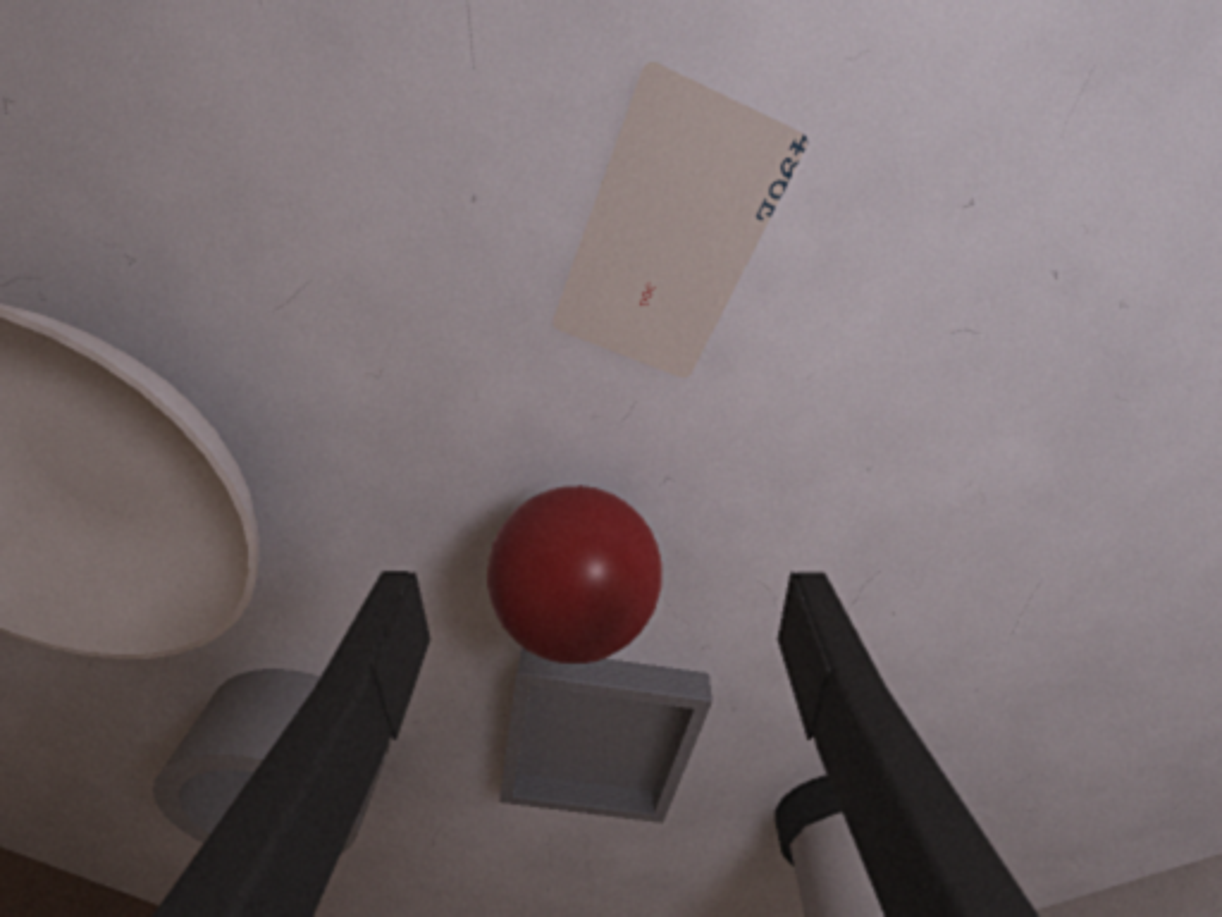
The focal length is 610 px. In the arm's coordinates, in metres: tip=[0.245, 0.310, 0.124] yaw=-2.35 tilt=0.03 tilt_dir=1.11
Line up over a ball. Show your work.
Ball: at (574, 574)
Spot straight below the gripper: (615, 391)
Gap right in the image: about -0.012 m
Gap up in the image: about -0.039 m
Image right, in the arm's axes = (cos(yaw), sin(yaw)) = (cos(-2.35), sin(-2.35)) = (-0.703, -0.711)
Image up, in the arm's axes = (-sin(yaw), cos(yaw)) = (0.711, -0.703)
Move = gap right * image right + gap up * image up = -0.012 * (-0.703, -0.711) + (-0.039) * (0.711, -0.703) = (-0.019, 0.036) m
Target = tip + move = (0.245, 0.310) + (-0.019, 0.036) = (0.226, 0.346) m
Distance to move = sqrt((-0.019)^2 + 0.036^2) = 0.041 m
Lined up before the move (within 0.02 m)? 0.041 >= 0.02, so no
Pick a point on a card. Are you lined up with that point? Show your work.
Card: at (676, 220)
Spot straight below the gripper: (615, 391)
Gap right in the image: about 0.019 m
Gap up in the image: about 0.061 m
Image right, in the arm's axes = (cos(yaw), sin(yaw)) = (cos(-2.35), sin(-2.35)) = (-0.703, -0.711)
Image up, in the arm's axes = (-sin(yaw), cos(yaw)) = (0.711, -0.703)
Move = gap right * image right + gap up * image up = 0.019 * (-0.703, -0.711) + 0.061 * (0.711, -0.703) = (0.030, -0.056) m
Target = tip + move = (0.245, 0.310) + (0.030, -0.056) = (0.275, 0.254) m
Distance to move = sqrt(0.030^2 + (-0.056)^2) = 0.064 m
Lined up (within 0.02 m)? 0.064 >= 0.02, so no
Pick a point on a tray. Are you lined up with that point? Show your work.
Tray: at (602, 736)
Spot straight below the gripper: (615, 391)
Gap right in the image: about -0.008 m
Gap up in the image: about -0.209 m
Image right, in the arm's axes = (cos(yaw), sin(yaw)) = (cos(-2.35), sin(-2.35)) = (-0.703, -0.711)
Image up, in the arm's axes = (-sin(yaw), cos(yaw)) = (0.711, -0.703)
Move = gap right * image right + gap up * image up = -0.008 * (-0.703, -0.711) + (-0.209) * (0.711, -0.703) = (-0.143, 0.153) m
Target = tip + move = (0.245, 0.310) + (-0.143, 0.153) = (0.102, 0.463) m
Distance to move = sqrt((-0.143)^2 + 0.153^2) = 0.209 m
Lined up (within 0.02 m)? 0.209 >= 0.02, so no
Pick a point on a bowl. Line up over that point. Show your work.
Bowl: at (113, 502)
Spot straight below the gripper: (615, 391)
Gap right in the image: about -0.215 m
Gap up in the image: about -0.053 m
Image right, in the arm's axes = (cos(yaw), sin(yaw)) = (cos(-2.35), sin(-2.35)) = (-0.703, -0.711)
Image up, in the arm's axes = (-sin(yaw), cos(yaw)) = (0.711, -0.703)
Move = gap right * image right + gap up * image up = -0.215 * (-0.703, -0.711) + (-0.053) * (0.711, -0.703) = (0.113, 0.190) m
Target = tip + move = (0.245, 0.310) + (0.113, 0.190) = (0.358, 0.500) m
Distance to move = sqrt(0.113^2 + 0.190^2) = 0.221 m
Lined up before the move (within 0.02 m)? 0.221 >= 0.02, so no
